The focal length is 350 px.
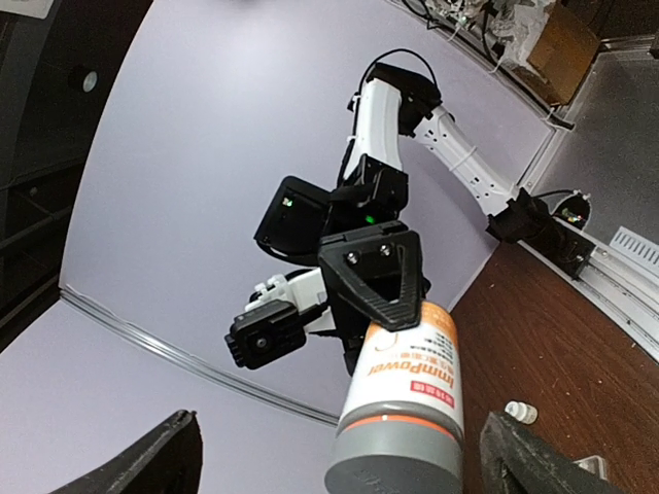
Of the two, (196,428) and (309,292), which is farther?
(309,292)

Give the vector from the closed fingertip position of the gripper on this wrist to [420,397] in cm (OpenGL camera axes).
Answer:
(2.9, 0.1, -2.5)

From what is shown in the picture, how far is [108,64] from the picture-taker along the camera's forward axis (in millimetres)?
1880

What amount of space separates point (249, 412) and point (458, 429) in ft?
2.92

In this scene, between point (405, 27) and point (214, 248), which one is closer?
point (405, 27)

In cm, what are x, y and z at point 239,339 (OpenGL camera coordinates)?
(-6.4, -5.3, -21.4)

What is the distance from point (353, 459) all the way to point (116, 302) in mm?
943

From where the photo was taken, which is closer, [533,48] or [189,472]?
[189,472]

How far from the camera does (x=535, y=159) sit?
69.9 centimetres

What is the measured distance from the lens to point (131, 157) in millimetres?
668

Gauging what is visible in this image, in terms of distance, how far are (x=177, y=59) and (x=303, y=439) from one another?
99.6 centimetres

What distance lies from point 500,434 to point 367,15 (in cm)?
72.8

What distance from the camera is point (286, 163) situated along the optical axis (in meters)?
0.69

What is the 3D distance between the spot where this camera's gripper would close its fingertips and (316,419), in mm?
981

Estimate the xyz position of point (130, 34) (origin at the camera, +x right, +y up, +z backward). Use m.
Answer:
(-1.570, 1.677, -1.912)

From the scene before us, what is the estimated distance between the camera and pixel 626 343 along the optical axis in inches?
13.69

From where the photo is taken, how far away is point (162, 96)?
619 millimetres

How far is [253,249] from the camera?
2.523ft

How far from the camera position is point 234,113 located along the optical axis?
64.7 cm

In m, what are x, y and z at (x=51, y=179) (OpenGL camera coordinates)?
(-2.433, 0.659, -2.198)

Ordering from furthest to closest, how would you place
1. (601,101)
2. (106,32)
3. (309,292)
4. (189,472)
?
(106,32) > (601,101) > (309,292) > (189,472)

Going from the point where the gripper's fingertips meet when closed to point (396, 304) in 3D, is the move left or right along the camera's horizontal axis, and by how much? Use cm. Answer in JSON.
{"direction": "right", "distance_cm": 2.8}

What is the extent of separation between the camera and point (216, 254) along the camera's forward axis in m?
0.77

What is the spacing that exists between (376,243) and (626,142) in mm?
591

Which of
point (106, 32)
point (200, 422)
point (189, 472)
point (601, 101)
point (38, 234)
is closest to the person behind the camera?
point (189, 472)

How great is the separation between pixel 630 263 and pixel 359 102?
0.47 m

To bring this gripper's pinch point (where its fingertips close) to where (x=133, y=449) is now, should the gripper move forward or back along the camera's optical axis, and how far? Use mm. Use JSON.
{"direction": "back", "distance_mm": 27}
